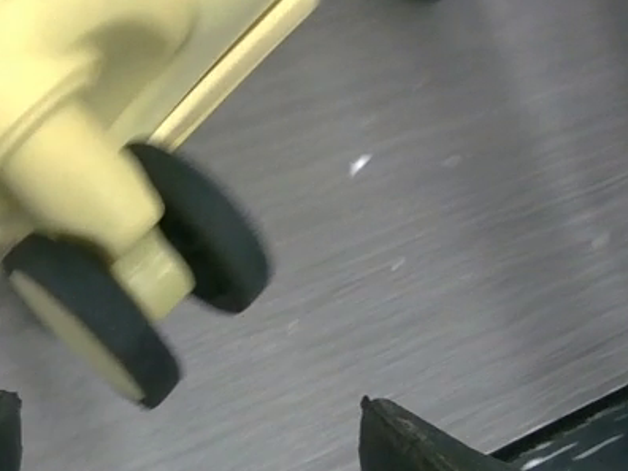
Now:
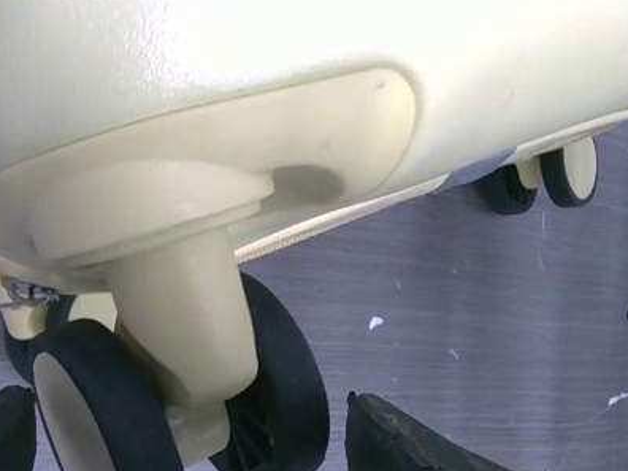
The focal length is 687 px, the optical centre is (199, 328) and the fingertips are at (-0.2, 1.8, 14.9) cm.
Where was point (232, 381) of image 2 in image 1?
[136, 220]
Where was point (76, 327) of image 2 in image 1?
[23, 245]
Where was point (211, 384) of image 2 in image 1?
[121, 228]
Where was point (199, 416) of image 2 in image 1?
[135, 260]
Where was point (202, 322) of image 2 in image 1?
[83, 185]
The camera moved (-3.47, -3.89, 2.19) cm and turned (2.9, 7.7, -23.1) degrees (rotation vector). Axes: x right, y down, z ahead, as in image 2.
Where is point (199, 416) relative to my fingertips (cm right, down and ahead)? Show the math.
Same point in image 1: (135, 260)
Lens distortion: small
With the camera's turn undone = (135, 260) rotated by (-2.9, -7.7, 23.1) degrees = (69, 255)
Disparity in y = 255 - 416 = -161 px
Pixels from centre = 255 - 328 = -73 px
Depth = (focal length · move down - pixels from centre · move ahead) / disparity = (687 · (-3.89) - (-73) · 2.19) / (-161) = (-2672.43 - (-159.87)) / (-161) = -2512.56 / (-161) = 15.6 cm
Right of the camera = (x - centre x) · depth / focal length = (199 - 199) · 15.6 / 687 = 0.0 cm
Down from the camera = (y - centre y) · depth / focal length = (416 - 328) · 15.6 / 687 = 2.0 cm
From the fingertips = (right, down, depth) - fingertips = (0.0, 2.0, 15.6) - (-0.2, 1.8, 14.9) = (0.2, 0.2, 0.7) cm
Between the fingers? yes
